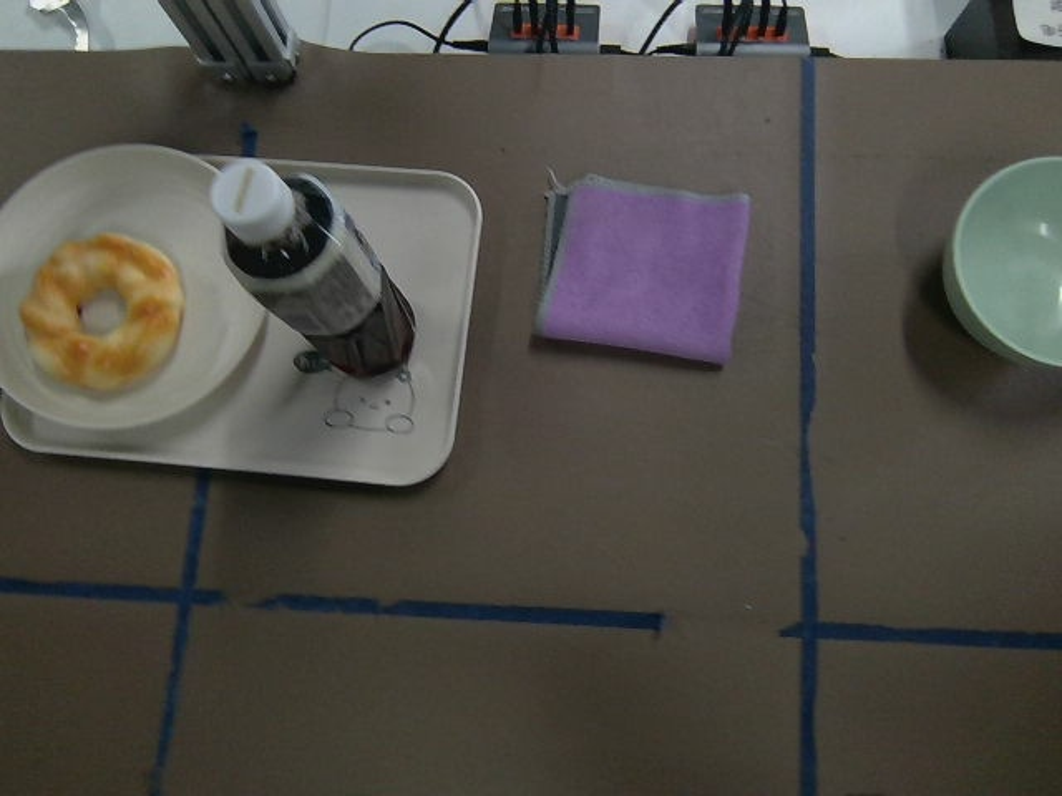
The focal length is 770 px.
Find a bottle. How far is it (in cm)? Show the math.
Position in the image: (301, 256)
Endpoints: (266, 307), (356, 229)
Size in pixels = √((356 − 266)² + (307 − 229)²) = 119 px
True size ≈ 5.8 cm
Distance = focal length × true size / size in pixels = 770 × 5.8 / 119 = 37.5 cm
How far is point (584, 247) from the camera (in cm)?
51.8
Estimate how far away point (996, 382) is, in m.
0.499
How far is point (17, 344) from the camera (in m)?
0.512
